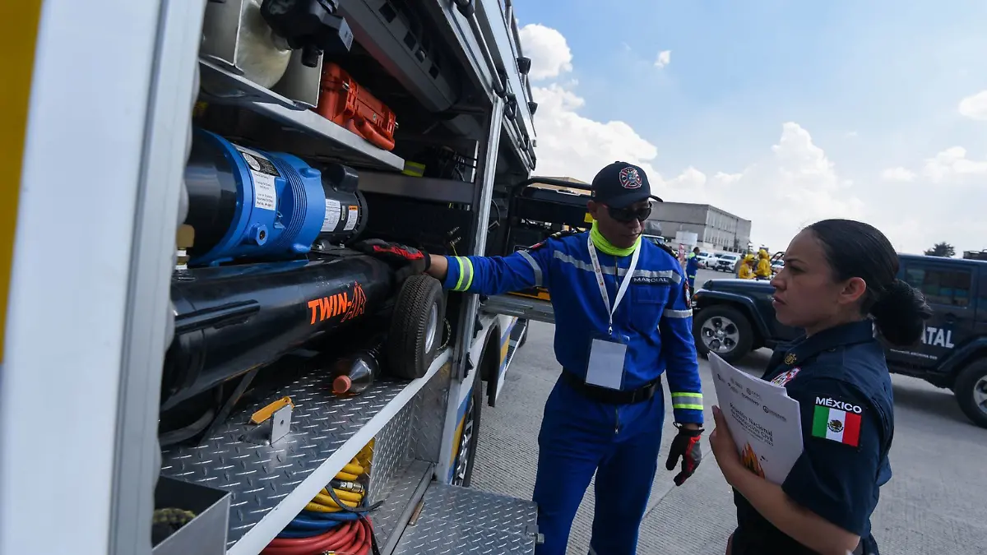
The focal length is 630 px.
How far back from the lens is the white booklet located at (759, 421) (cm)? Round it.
144 cm

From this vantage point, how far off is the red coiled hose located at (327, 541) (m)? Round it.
1.62 m

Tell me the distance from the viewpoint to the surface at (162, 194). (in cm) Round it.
72 cm

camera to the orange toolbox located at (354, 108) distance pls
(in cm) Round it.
175 cm

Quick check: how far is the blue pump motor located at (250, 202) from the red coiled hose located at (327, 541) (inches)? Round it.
35 in

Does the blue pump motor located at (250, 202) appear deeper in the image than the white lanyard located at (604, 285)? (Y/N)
N

